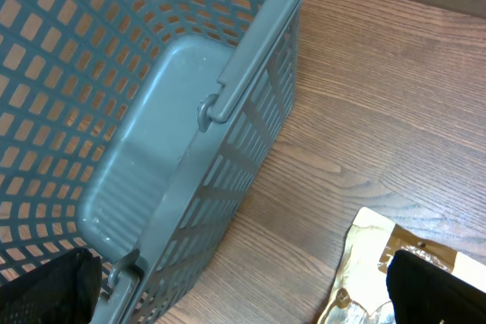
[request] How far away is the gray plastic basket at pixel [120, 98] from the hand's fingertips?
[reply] Distance from the claw tips to the gray plastic basket at pixel [120, 98] is estimated at 15.9 inches.
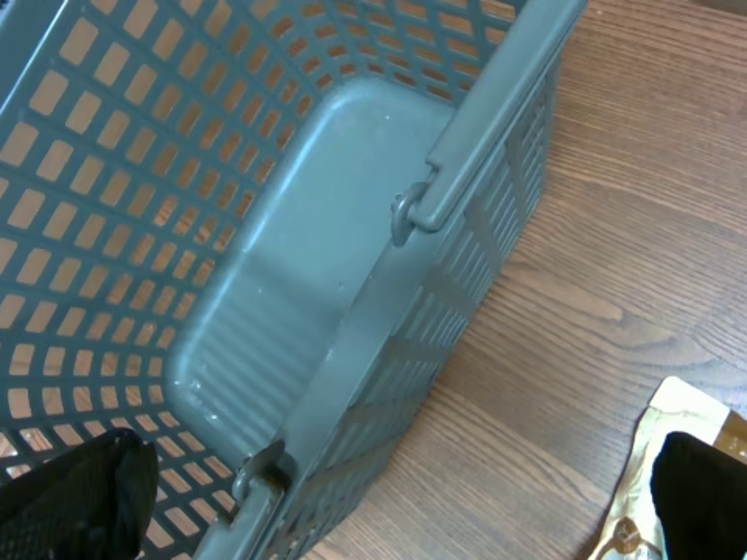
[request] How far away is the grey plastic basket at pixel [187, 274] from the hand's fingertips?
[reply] Distance from the claw tips to the grey plastic basket at pixel [187, 274] is estimated at 15.7 inches.
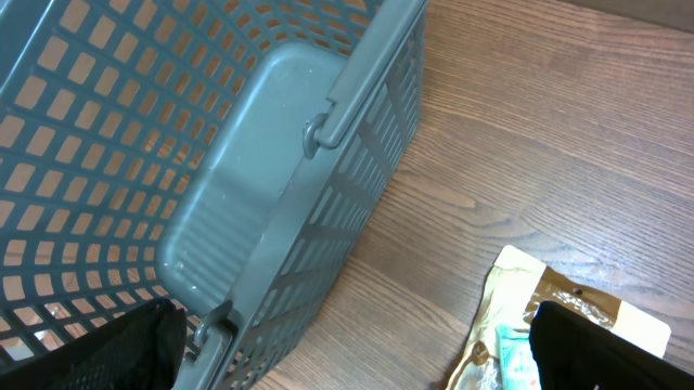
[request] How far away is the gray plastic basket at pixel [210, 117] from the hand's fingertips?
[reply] Distance from the claw tips to the gray plastic basket at pixel [210, 117] is estimated at 15.9 inches.
